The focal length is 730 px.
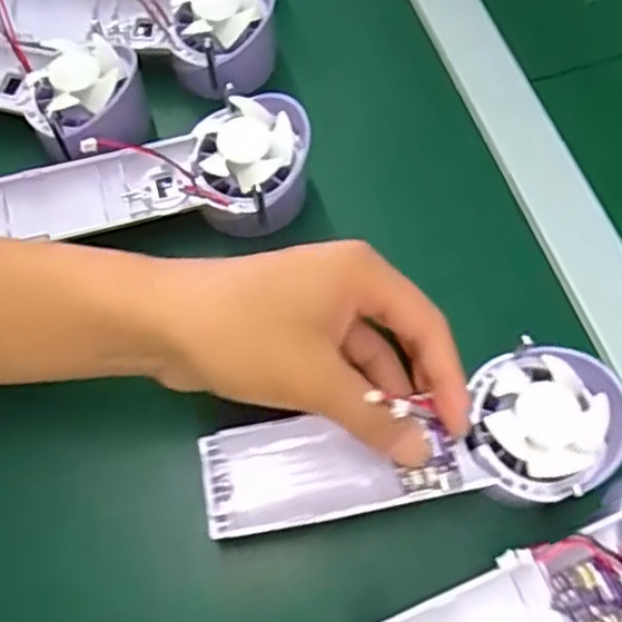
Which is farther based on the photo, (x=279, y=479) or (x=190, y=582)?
(x=190, y=582)

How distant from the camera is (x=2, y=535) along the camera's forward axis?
43.3 cm

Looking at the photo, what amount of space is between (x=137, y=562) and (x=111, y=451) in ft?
0.249

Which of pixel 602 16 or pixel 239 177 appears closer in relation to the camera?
pixel 239 177

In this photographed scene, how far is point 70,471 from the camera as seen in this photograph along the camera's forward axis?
430 mm

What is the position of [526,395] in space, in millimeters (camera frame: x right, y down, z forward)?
(90, 35, 310)

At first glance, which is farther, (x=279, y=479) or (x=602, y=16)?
(x=602, y=16)

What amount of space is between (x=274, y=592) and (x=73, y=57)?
33.2 cm

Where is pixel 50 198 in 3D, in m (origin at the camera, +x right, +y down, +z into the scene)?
(-0.134, -0.058, 0.371)

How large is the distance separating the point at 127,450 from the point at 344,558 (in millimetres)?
147

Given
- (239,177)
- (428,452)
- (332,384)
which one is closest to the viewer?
(332,384)

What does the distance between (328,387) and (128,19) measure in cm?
26.1

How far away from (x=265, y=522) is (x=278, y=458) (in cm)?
2.7

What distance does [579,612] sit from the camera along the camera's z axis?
299mm

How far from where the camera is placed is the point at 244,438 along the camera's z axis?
0.319 meters

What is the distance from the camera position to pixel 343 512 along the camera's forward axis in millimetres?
308

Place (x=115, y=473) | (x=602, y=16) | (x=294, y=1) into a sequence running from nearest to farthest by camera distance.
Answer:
(x=115, y=473) → (x=294, y=1) → (x=602, y=16)

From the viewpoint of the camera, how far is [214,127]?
0.358m

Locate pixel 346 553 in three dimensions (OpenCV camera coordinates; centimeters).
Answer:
(2.1, 14.6, 46.0)

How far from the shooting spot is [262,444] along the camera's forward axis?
1.052 ft

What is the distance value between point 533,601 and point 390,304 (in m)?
0.135

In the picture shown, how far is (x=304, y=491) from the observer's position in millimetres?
319

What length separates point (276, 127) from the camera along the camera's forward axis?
1.168 ft
